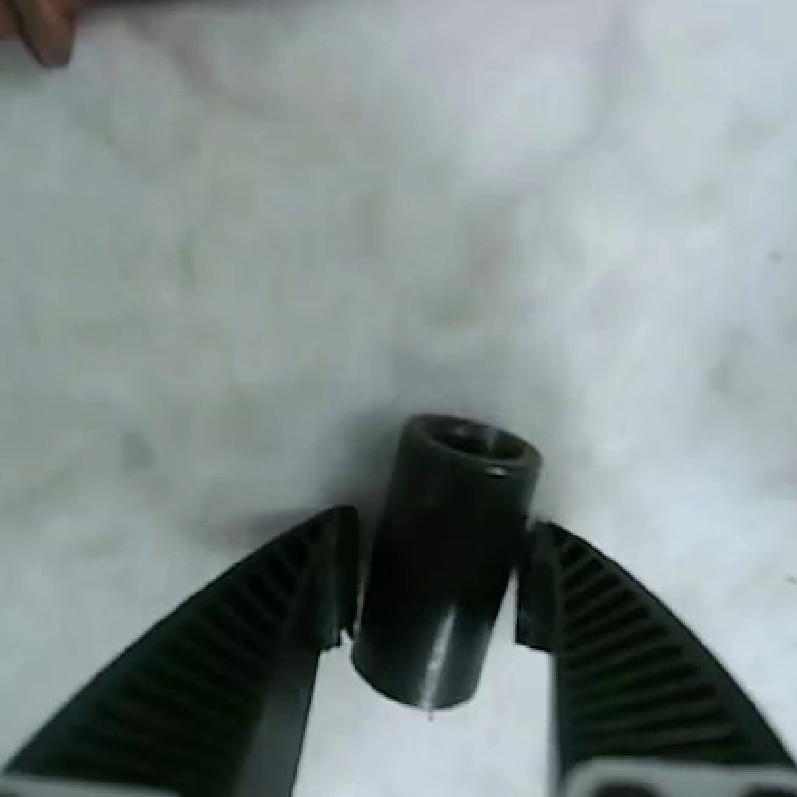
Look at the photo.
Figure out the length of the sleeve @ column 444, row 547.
Somewhere around 4.1 centimetres.
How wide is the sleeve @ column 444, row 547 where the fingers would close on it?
Close to 2.0 centimetres.
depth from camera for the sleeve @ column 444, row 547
I'd say 11.9 centimetres.
